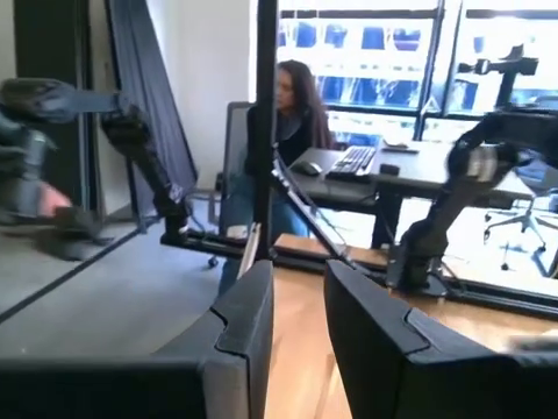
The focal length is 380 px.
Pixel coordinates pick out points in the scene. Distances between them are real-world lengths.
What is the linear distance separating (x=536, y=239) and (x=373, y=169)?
100.60 inches

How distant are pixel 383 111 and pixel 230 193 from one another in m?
2.22

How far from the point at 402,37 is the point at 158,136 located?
235.0 centimetres

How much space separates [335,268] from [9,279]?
2802mm

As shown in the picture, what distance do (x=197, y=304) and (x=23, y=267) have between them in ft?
4.17

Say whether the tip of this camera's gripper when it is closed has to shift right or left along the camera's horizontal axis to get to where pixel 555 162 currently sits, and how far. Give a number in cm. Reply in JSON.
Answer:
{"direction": "right", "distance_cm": 24.9}

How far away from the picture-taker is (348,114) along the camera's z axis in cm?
372.8

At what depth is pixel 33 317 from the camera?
1.97 m

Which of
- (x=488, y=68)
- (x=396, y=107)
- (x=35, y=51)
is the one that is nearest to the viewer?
(x=488, y=68)

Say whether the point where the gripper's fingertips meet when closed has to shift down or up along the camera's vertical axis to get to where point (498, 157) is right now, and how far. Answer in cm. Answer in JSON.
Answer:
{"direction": "up", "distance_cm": 9.3}

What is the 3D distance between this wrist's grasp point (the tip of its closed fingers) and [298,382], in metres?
0.55

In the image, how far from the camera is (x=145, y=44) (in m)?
2.90

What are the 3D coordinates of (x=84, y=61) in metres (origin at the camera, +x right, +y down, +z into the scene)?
(-1.332, -1.013, 2.518)

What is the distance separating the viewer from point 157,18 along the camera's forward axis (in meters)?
3.19

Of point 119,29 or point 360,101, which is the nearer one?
point 119,29

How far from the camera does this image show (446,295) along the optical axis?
824 millimetres

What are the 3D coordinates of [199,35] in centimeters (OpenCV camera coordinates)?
(-69.7, -151.8, 325.9)

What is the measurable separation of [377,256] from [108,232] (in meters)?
2.54

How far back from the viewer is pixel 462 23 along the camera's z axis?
10.176 ft

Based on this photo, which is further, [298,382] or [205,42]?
[205,42]

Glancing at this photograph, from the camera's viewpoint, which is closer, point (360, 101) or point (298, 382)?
point (298, 382)

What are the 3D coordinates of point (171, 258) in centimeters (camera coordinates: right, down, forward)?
(-75.5, 34.7, 262.1)

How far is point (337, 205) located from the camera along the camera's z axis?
4.066ft

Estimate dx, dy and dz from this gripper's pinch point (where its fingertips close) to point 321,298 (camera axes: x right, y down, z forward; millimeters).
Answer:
(84, 173, 708)

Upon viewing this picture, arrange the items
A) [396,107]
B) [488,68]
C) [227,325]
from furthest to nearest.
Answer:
1. [396,107]
2. [488,68]
3. [227,325]

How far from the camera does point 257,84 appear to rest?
0.77m

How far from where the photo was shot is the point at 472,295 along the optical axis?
2.724 ft
